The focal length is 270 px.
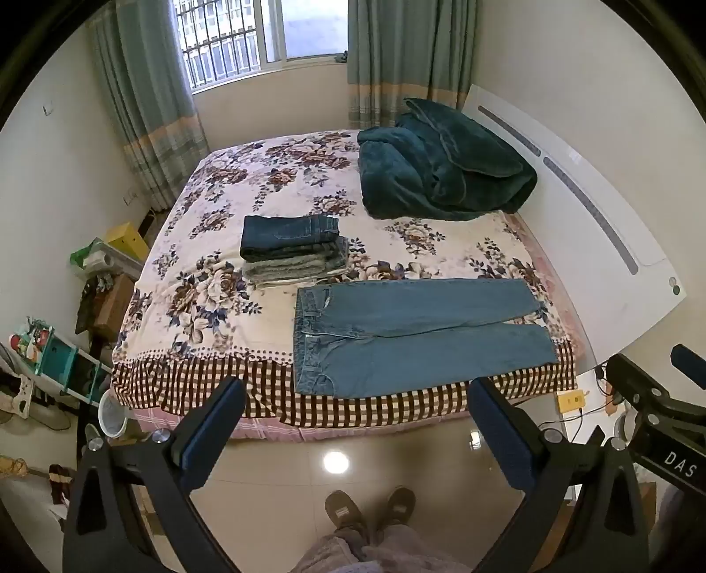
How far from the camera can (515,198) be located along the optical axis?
3.710 feet

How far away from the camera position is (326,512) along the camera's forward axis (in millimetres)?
858

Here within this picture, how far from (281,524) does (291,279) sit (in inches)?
40.57

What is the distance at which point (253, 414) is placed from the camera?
2.242 ft

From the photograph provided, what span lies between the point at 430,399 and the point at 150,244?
2392mm

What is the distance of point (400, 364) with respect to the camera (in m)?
0.745

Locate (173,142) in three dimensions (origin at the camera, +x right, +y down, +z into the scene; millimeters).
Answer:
(-1452, -1236, 1545)

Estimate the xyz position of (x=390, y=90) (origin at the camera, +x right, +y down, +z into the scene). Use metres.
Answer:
(0.249, -1.475, 1.518)

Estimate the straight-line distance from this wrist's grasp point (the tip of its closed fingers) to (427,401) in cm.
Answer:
66.2

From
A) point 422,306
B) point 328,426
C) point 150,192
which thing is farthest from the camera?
point 150,192

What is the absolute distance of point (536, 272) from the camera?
0.978 meters

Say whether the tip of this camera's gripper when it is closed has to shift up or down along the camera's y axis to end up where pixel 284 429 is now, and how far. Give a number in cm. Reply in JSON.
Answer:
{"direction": "down", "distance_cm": 33.9}

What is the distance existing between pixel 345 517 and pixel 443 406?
63.1cm

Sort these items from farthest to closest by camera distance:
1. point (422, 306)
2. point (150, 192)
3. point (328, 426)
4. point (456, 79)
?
point (150, 192) → point (456, 79) → point (422, 306) → point (328, 426)

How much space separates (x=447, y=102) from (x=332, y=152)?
103.2cm

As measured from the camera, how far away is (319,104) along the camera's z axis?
1.648 metres

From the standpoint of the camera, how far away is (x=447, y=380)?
71.2 cm

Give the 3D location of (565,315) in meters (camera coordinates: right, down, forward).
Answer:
(0.851, 0.074, 0.862)

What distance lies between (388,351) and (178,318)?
2.472 feet

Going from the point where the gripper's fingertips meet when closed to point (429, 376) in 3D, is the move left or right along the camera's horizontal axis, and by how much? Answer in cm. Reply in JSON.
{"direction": "right", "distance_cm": 20.7}

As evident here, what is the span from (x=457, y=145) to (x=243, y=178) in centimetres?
113.5

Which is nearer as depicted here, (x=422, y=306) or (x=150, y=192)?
(x=422, y=306)

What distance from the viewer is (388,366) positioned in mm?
742

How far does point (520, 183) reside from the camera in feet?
3.419

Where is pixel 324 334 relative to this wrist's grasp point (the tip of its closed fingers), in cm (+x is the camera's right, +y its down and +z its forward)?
(-9.2, 7.7, 67.3)

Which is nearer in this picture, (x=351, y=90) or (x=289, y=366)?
(x=289, y=366)

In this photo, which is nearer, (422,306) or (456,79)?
(422,306)
